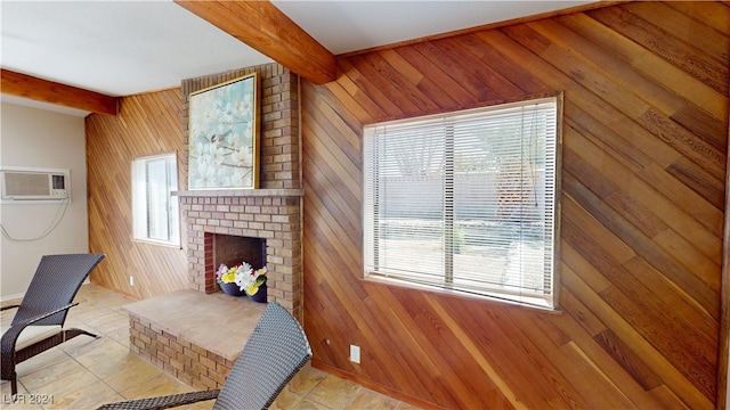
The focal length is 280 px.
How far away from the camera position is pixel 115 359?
2.48 meters

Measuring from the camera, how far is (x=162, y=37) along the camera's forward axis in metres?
2.10

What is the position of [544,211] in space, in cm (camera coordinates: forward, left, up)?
(166, -106, -4)

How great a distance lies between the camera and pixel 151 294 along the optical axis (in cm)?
367

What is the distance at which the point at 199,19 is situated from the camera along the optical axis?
6.13 feet

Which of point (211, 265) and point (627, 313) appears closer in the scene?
point (627, 313)

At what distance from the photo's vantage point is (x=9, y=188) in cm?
370

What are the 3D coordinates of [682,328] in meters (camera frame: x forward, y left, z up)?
(1.42, -1.59, -0.62)

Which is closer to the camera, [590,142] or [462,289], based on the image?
[590,142]

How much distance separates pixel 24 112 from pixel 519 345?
628cm

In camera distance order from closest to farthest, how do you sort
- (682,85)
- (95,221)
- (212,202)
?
(682,85)
(212,202)
(95,221)

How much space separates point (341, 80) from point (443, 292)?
1.75 m

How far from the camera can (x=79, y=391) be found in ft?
6.82

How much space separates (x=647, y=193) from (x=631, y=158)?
192mm

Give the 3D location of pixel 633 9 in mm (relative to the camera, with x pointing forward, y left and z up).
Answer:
(1472, -1400, 1019)

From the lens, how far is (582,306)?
1.59 metres

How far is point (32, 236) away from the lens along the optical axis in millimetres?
3918

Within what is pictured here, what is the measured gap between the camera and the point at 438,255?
197cm

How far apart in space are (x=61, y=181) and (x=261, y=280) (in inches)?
153

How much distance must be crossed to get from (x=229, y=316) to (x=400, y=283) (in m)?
1.50

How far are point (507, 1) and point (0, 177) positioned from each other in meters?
5.90

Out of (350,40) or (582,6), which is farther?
(350,40)

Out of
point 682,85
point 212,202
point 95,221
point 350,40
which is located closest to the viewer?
point 682,85
